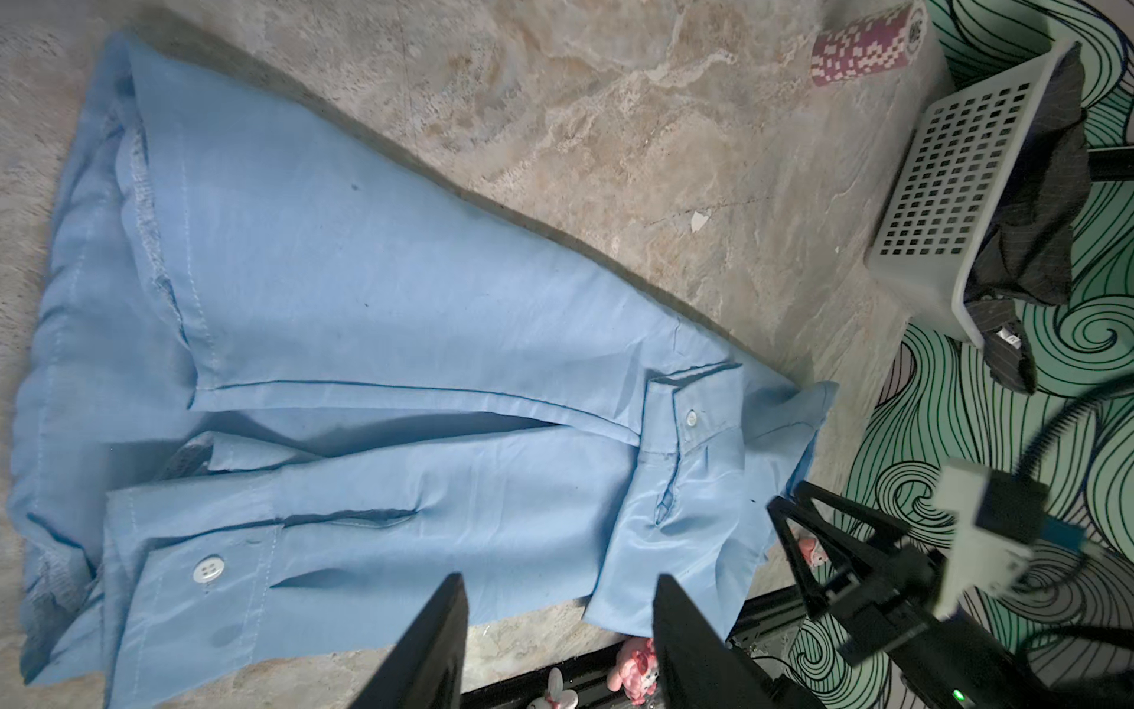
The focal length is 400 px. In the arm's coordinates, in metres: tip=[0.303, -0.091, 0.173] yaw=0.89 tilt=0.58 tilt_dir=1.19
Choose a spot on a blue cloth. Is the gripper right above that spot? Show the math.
Blue cloth: at (344, 390)
Where the gripper would land: (404, 386)
Gap right in the image ≈ -0.029 m
Gap up in the image ≈ 0.004 m
Image right, in the arm's axes = (cos(yaw), sin(yaw)) = (cos(0.89), sin(0.89)) = (0.629, 0.777)
Image up, in the arm's axes = (-sin(yaw), cos(yaw)) = (-0.777, 0.629)
Move = gap right × image right + gap up × image up = -0.029 × (0.629, 0.777) + 0.004 × (-0.777, 0.629) = (-0.021, -0.020) m
Target = tip + move = (0.303, -0.091) + (-0.021, -0.020) = (0.282, -0.111) m
Length of the move = √((-0.021)² + (-0.020)²) = 0.029 m
Lined up (within 0.02 m)? 0.029 ≥ 0.02, so no
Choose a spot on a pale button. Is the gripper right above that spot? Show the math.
Pale button: at (210, 567)
Where the gripper would land: (404, 386)
Gap right in the image ≈ -0.095 m
Gap up in the image ≈ -0.064 m
Image right, in the arm's axes = (cos(yaw), sin(yaw)) = (cos(0.89), sin(0.89)) = (0.629, 0.777)
Image up, in the arm's axes = (-sin(yaw), cos(yaw)) = (-0.777, 0.629)
Move = gap right × image right + gap up × image up = -0.095 × (0.629, 0.777) + (-0.064) × (-0.777, 0.629) = (-0.010, -0.114) m
Target = tip + move = (0.303, -0.091) + (-0.010, -0.114) = (0.293, -0.205) m
Length of the move = √((-0.010)² + (-0.114)²) = 0.114 m
Lined up (within 0.02 m)? 0.114 ≥ 0.02, so no
